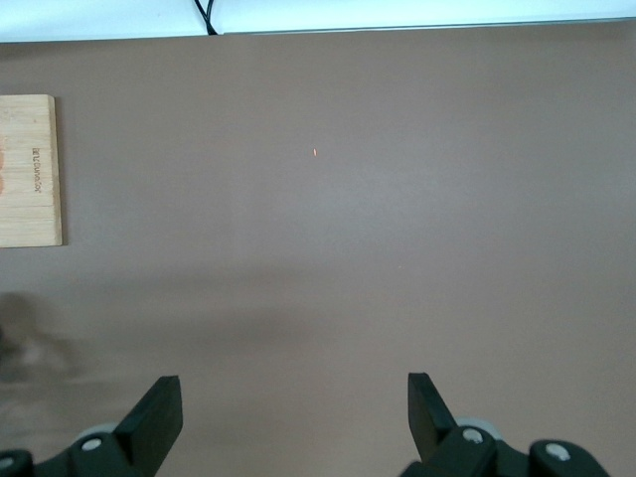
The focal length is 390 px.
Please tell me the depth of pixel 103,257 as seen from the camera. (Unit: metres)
Approx. 0.621 metres.
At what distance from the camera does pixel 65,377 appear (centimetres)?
Approx. 62.7 centimetres.
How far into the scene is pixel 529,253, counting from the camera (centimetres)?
Approx. 62.8 centimetres.
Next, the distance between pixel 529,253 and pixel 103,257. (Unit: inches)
Approx. 27.4 inches.
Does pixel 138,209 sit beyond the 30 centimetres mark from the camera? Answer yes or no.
Yes.
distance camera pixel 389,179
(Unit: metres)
Approx. 0.622 metres.
